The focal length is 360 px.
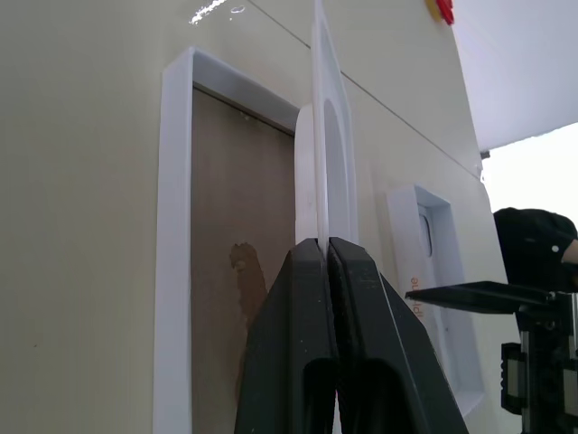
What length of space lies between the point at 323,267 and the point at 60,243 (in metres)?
0.089

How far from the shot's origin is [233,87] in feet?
0.555

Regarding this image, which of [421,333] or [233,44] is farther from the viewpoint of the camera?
[233,44]

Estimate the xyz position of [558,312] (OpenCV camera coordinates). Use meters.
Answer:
(0.139, 0.049, 0.182)

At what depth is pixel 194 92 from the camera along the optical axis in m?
0.161

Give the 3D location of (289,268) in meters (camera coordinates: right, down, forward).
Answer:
(0.000, 0.011, 0.077)

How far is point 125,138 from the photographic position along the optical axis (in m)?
0.137

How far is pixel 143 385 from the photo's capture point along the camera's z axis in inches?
4.77

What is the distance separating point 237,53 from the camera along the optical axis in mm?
198

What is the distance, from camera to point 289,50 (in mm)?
241

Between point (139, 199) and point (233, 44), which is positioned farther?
point (233, 44)

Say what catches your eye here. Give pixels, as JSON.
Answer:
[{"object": "white box", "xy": [171, 225]}]

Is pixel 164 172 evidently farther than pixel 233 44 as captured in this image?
No

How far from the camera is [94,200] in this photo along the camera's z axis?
123 mm

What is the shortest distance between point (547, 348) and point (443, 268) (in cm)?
16.0

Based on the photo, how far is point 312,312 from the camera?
63 mm

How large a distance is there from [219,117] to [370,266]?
0.123 meters

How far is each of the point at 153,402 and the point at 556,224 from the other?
45.44 inches
